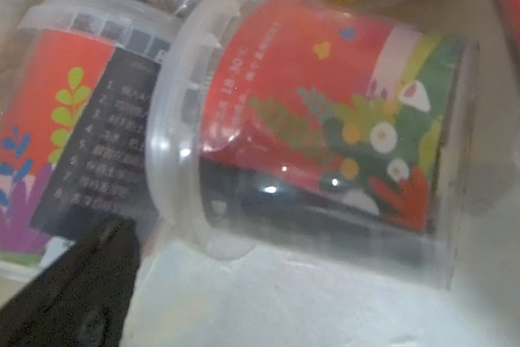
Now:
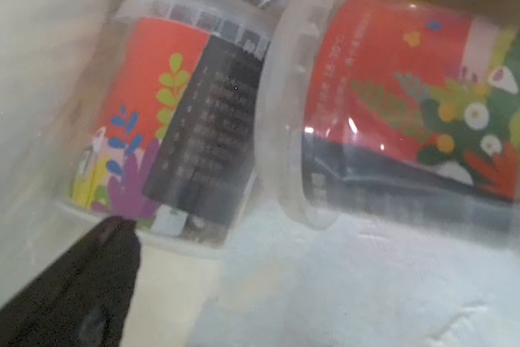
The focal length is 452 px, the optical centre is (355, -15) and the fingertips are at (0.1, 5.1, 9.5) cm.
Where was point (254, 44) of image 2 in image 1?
[164, 56]
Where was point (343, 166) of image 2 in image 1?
[241, 194]
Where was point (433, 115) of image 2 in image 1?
[336, 136]
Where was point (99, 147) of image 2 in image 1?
out of view
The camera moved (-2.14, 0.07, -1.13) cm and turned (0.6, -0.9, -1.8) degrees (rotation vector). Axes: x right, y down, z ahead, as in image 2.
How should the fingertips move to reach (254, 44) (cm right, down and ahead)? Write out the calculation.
Match in image 1: (164, 56)
Lens distortion: small
Corrected for the turn = (164, 56) rotated by (-0.6, 0.9, 1.8) degrees = (170, 54)
Parallax in x = 170 − 254 = -84 px
Pixels from centre = 170 − 355 = -185 px
Depth = (focal length × move right − pixels from centre × move ahead) / parallax = (452 × (-2.14) − (-185) × (-1.13)) / (-84) = (-967.28 − 209.05) / (-84) = -1176.33 / (-84) = 14.0 cm
Right of the camera = (x − centre x) × depth / focal length = (254 − 355) × 14.0 / 452 = -3.1 cm
Down from the camera = (y − centre y) × depth / focal length = (44 − (-15)) × 14.0 / 452 = 1.8 cm
From the fingertips = (right, down, depth) − fingertips = (-3.1, 1.8, 14.0) − (0.1, 5.1, 9.5) = (-3.2, -3.3, 4.5) cm
Would the fingertips close on that exact spot? no
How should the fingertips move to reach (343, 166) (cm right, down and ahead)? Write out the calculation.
Match in image 1: (241, 194)
Lens distortion: small
Corrected for the turn = (241, 194) rotated by (-0.6, 0.9, 1.8) degrees = (241, 195)
Parallax in x = 241 − 343 = -102 px
Pixels from centre = 241 − 355 = -114 px
Depth = (focal length × move right − pixels from centre × move ahead) / parallax = (452 × (-2.14) − (-114) × (-1.13)) / (-102) = (-967.28 − 128.82) / (-102) = -1096.1 / (-102) = 10.7 cm
Right of the camera ≈ -0.3 cm
Down from the camera ≈ 4.0 cm
From the fingertips = (right, down, depth) − fingertips = (-0.3, 4.0, 10.7) − (0.1, 5.1, 9.5) = (-0.4, -1.1, 1.2) cm
Would the fingertips close on that exact spot? no
